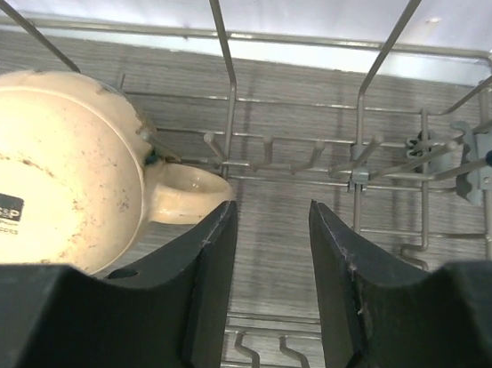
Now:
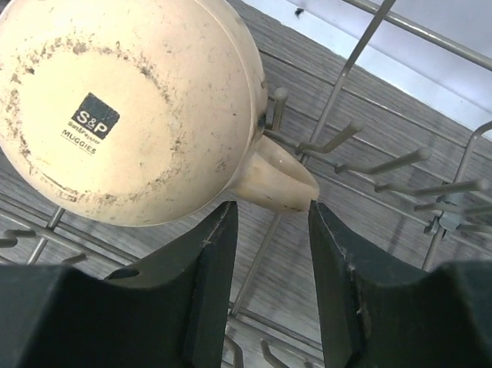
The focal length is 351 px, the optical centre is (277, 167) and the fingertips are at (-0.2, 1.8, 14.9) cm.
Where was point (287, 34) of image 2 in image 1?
[179, 57]
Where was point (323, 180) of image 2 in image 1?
[245, 181]
